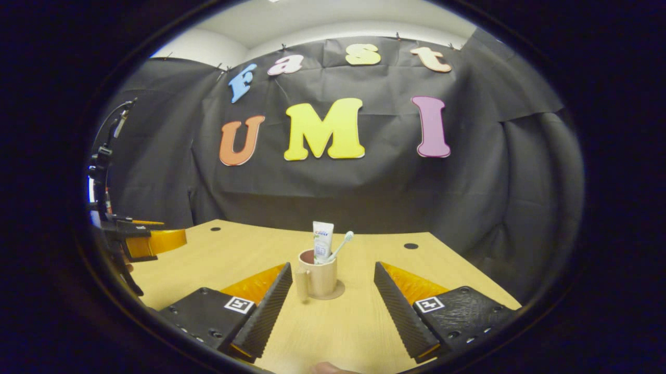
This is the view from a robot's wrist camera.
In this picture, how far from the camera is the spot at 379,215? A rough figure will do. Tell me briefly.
Somewhere near 68 centimeters.
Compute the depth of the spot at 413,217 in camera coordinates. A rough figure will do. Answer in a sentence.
I'd estimate 66 centimeters.
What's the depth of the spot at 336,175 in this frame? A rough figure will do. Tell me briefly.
Depth: 68 centimeters.
